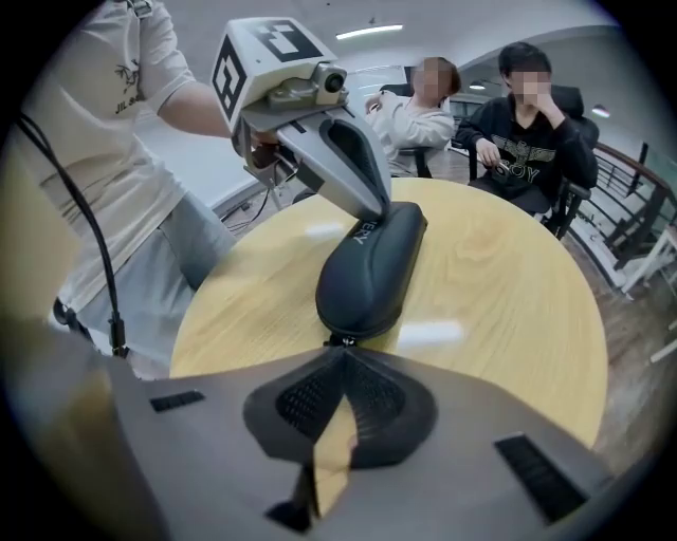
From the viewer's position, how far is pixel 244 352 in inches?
5.58

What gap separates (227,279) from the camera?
0.24 meters

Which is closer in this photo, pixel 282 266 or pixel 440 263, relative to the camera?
pixel 440 263

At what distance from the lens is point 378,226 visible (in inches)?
5.54

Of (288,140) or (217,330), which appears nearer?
(288,140)

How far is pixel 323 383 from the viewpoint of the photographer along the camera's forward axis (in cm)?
7.9

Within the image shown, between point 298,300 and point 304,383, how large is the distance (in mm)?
116

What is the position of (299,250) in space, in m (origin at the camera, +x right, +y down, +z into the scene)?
(-0.067, -0.027, 0.238)

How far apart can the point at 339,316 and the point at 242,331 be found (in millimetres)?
125

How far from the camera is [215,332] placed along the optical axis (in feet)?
0.55

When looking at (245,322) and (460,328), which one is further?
(245,322)

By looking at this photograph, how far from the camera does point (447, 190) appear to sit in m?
0.26

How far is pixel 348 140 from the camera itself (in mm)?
116

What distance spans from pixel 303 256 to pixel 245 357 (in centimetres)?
14.8

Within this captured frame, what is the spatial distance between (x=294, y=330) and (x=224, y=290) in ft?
0.53

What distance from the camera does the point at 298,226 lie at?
295 mm

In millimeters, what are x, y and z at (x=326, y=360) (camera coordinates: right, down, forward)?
(-10, 56, 89)
